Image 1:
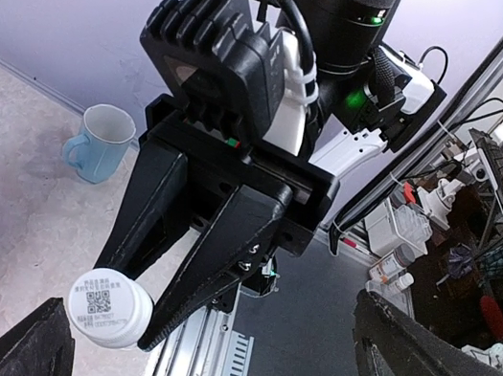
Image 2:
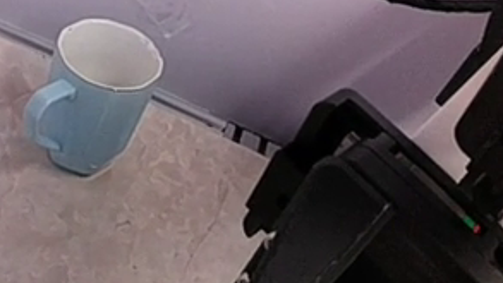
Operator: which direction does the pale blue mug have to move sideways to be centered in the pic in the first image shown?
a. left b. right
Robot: b.
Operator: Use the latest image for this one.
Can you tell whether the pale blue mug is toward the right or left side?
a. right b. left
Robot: b.
